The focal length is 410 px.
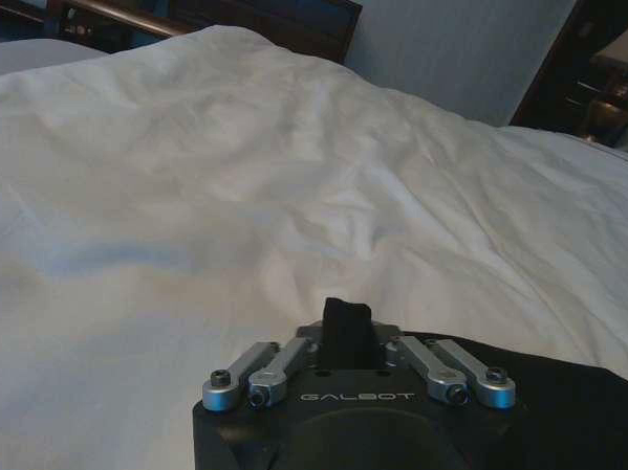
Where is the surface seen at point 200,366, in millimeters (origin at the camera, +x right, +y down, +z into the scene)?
(-49, 57, 179)

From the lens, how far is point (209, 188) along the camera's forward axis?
0.320 metres

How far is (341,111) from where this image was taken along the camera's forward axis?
70.7cm

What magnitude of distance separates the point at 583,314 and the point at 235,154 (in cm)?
33.9

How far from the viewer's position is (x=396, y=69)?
3.266 m

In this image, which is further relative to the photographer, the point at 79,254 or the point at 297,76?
the point at 297,76

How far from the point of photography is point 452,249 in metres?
0.365

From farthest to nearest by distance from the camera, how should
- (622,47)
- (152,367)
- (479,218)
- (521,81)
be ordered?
1. (521,81)
2. (622,47)
3. (479,218)
4. (152,367)

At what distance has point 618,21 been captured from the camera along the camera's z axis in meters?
2.877

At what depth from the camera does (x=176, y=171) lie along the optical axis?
0.325 meters

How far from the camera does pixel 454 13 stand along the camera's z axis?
308.2 centimetres

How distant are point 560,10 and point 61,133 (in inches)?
151.39

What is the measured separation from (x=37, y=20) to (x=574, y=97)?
143.64 inches

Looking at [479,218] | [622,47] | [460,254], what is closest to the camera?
[460,254]

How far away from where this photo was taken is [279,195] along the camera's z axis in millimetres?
352

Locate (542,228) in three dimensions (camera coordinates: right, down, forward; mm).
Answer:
(293, -8, 519)

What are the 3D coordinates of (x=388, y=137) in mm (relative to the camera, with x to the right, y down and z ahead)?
(118, -154, 650)

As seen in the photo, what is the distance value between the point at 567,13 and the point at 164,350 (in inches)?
155.51

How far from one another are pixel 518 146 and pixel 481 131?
124 mm

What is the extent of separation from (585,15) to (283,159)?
3.588 metres

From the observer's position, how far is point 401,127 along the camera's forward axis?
74.5cm

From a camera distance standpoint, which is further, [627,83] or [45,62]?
[627,83]

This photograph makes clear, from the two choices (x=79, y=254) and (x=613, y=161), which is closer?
(x=79, y=254)
